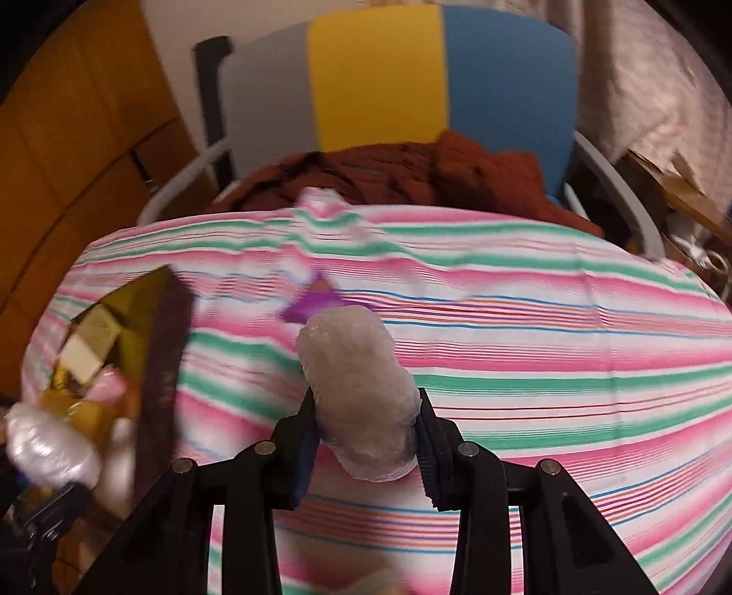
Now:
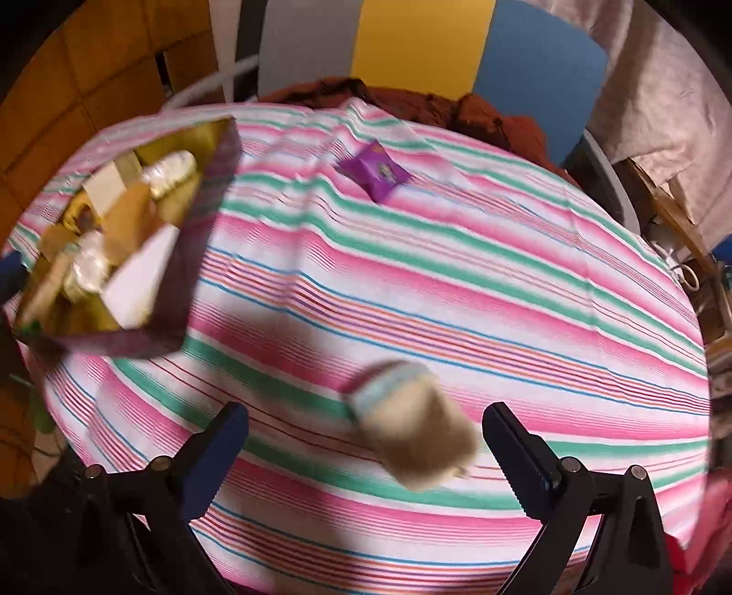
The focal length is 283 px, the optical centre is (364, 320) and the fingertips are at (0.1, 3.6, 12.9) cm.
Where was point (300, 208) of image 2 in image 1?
[248, 384]
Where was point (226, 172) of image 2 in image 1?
[179, 332]
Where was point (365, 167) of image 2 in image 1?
[314, 311]
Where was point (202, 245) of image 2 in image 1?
[167, 430]
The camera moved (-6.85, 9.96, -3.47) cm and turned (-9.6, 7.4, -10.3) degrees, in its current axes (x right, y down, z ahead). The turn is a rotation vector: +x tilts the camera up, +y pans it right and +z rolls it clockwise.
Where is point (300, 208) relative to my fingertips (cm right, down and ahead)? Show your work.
In image 1: (248, 384)
Lens distortion: too large to triangulate
Depth by eye ≈ 23.5 cm
Right of the camera ≈ -5.8 cm
Down from the camera ≈ -10.0 cm
Offset = (right, down, depth) - fingertips = (-5.8, -10.0, 23.5) - (0.1, 3.6, 12.9) = (-5.9, -13.6, 10.6) cm
Between the fingers? no
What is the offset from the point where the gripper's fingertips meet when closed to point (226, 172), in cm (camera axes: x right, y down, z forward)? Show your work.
In image 1: (179, 332)
Lens distortion: too large to triangulate
Depth by eye ≈ 23.7 cm
Right of the camera ≈ -14.4 cm
Down from the camera ≈ -15.3 cm
Offset = (right, down, depth) - fingertips = (-14.4, -15.3, 23.7) - (0.1, 3.6, 12.9) = (-14.5, -18.9, 10.8) cm
Between the fingers? no
